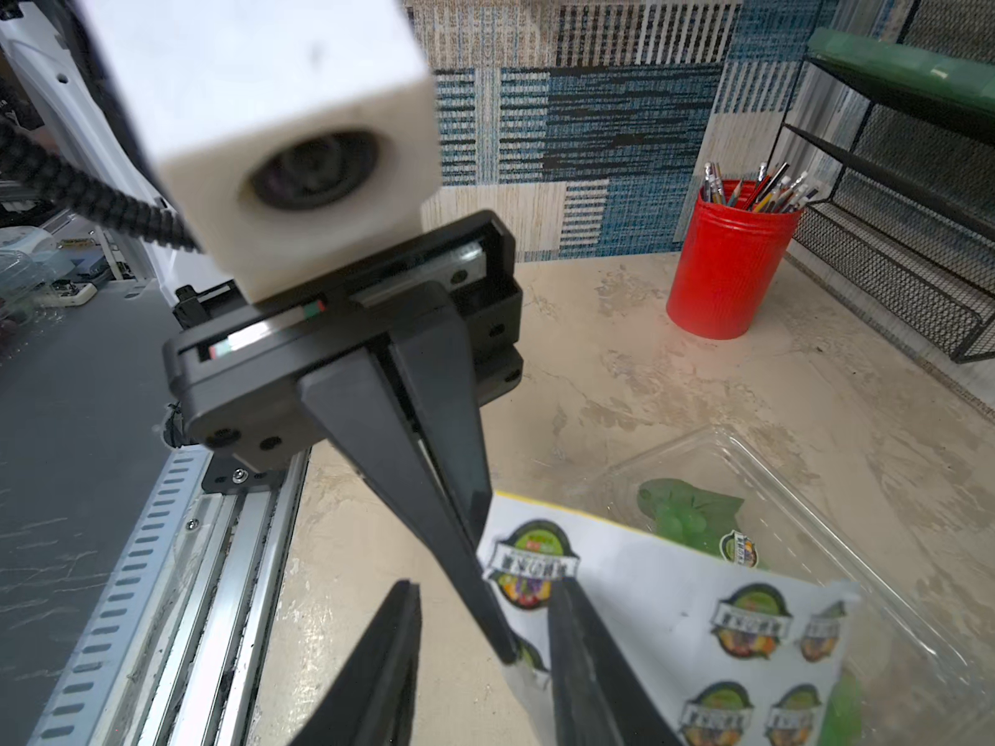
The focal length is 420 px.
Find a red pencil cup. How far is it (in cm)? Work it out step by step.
Location: (735, 244)
Edge pixels: (710, 338), (747, 211)
Size in the image = √((747 − 710)² + (338 − 211)²) = 132 px
Physical size ≈ 15.0 cm
Distance = focal length × physical size / size in the image = 420 × 15.0 / 132 = 47.7 cm
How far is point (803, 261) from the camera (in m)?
0.654
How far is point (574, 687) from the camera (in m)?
0.076
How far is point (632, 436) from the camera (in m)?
0.435
